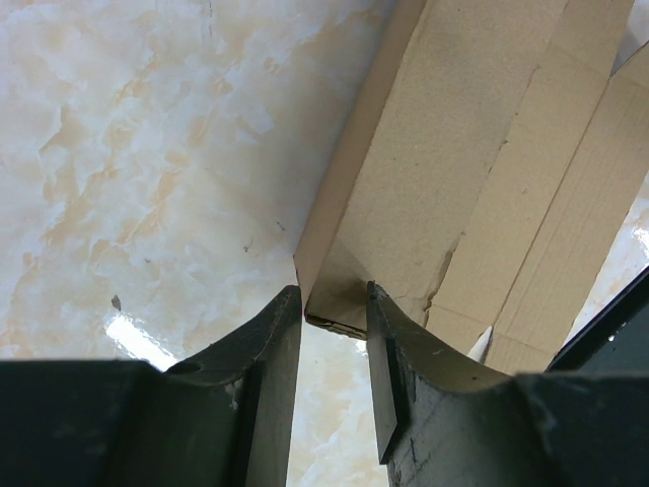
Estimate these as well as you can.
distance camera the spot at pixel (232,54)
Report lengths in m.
Roughly 0.213 metres.
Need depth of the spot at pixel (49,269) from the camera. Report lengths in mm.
Approximately 211 millimetres.
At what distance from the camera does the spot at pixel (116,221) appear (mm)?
Looks like 214 millimetres.
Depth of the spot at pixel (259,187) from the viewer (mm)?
About 225 millimetres.
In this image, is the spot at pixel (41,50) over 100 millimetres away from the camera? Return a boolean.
True
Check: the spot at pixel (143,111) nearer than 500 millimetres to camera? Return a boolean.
True
